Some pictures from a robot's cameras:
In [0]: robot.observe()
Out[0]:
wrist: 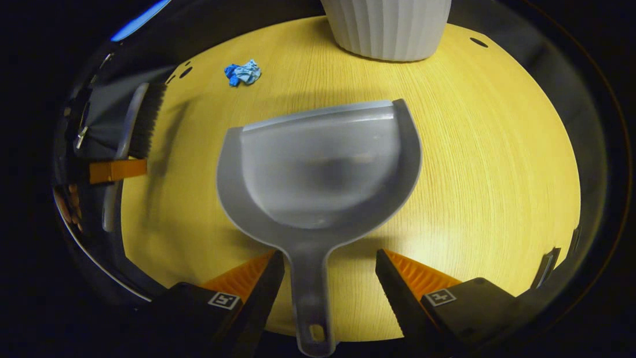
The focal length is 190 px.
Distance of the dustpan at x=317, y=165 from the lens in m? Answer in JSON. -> {"estimate_m": 0.179}
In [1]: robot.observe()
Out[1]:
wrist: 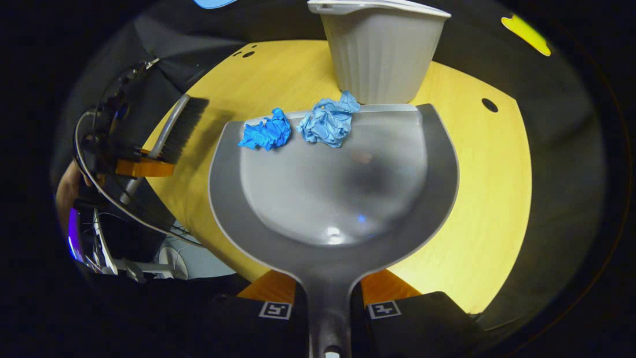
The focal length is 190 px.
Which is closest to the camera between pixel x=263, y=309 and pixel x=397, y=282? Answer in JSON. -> {"estimate": "pixel x=263, y=309"}
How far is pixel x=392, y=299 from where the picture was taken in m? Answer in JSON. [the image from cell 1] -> {"estimate_m": 0.071}
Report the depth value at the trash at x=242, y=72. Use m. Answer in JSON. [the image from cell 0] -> {"estimate_m": 0.215}
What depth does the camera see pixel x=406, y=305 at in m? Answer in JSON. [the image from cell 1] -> {"estimate_m": 0.058}
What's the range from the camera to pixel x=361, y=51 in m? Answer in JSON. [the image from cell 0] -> {"estimate_m": 0.197}
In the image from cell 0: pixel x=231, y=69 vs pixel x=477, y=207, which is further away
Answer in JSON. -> {"estimate": "pixel x=231, y=69"}
